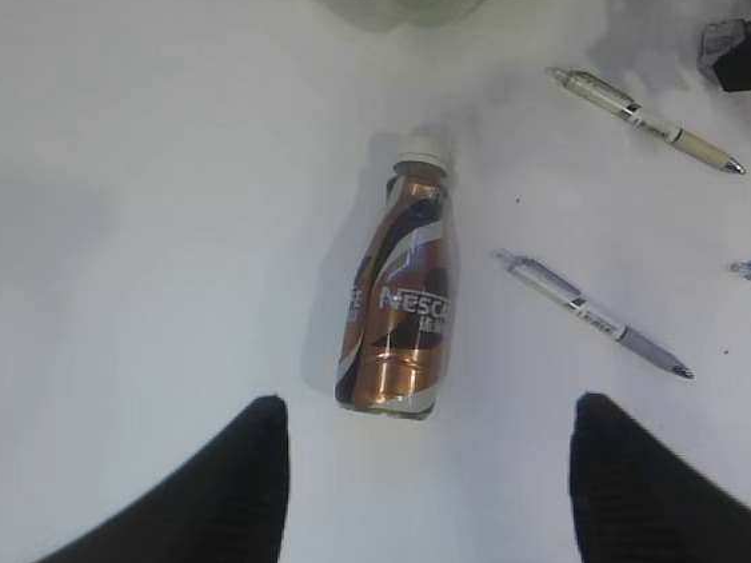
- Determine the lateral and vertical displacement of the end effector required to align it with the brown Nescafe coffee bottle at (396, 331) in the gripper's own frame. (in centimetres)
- Left by 1.7 cm / down by 8.6 cm
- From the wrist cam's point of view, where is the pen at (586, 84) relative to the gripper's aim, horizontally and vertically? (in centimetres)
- Right by 10.6 cm / up by 2.9 cm
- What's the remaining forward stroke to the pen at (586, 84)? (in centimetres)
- ~35.4 cm
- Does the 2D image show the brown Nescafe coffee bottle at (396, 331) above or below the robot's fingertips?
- Above
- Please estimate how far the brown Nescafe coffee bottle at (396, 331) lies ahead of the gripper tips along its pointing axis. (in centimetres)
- ~21.7 cm
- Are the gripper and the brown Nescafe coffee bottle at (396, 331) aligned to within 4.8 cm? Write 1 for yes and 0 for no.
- 0
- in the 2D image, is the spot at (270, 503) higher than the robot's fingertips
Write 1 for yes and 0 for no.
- 0
